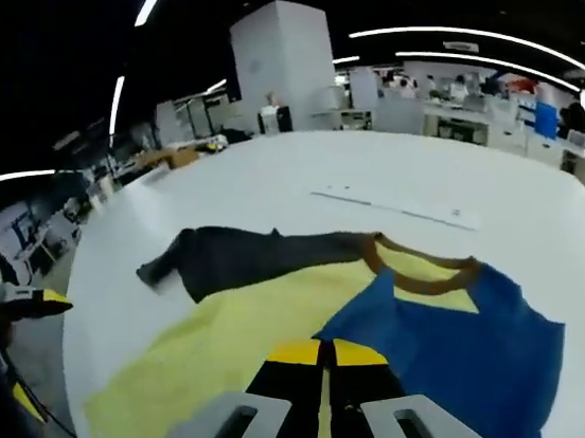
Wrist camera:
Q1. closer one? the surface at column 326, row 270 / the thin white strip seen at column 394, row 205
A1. surface at column 326, row 270

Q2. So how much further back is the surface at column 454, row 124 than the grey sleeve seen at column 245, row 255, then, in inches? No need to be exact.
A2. 104

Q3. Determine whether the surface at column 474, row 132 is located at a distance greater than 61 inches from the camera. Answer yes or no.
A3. Yes.

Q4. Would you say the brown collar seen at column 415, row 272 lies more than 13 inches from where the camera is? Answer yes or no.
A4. No.

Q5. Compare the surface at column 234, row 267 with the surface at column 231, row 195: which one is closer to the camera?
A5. surface at column 234, row 267

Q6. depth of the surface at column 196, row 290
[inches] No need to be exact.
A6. 10

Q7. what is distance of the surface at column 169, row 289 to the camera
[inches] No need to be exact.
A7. 10

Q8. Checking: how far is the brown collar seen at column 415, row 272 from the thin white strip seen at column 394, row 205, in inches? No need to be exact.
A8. 6

